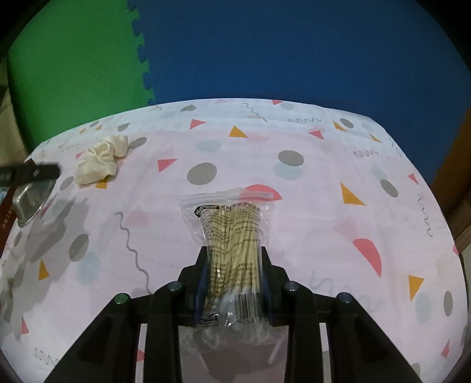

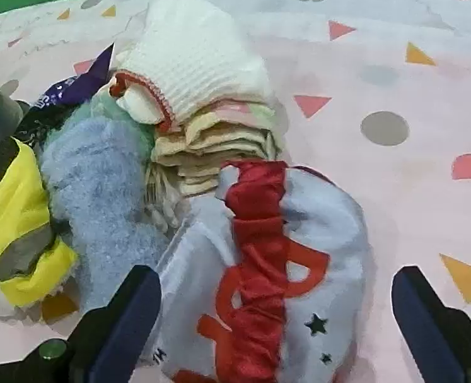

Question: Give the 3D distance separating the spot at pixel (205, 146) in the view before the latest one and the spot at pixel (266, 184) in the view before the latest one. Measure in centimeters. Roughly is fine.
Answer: 10

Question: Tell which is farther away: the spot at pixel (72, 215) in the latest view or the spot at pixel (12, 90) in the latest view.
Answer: spot at pixel (12, 90) in the latest view

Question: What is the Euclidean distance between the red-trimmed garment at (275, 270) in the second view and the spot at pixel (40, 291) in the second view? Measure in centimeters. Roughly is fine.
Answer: 10

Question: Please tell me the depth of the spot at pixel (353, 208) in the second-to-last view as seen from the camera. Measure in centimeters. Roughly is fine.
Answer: 15

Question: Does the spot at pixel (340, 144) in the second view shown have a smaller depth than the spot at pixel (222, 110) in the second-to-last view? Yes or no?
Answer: yes

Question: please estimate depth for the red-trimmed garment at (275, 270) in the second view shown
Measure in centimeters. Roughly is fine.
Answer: 15

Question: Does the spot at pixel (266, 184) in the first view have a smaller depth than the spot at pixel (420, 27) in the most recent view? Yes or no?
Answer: yes

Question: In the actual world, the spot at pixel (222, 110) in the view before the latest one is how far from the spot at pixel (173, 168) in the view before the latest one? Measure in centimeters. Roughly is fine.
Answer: 17

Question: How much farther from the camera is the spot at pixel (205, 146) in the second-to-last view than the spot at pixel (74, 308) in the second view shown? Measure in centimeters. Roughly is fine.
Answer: 3

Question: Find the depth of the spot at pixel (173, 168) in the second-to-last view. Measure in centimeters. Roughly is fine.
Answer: 19

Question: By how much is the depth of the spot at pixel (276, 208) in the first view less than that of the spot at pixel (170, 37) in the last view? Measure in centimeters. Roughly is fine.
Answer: 6

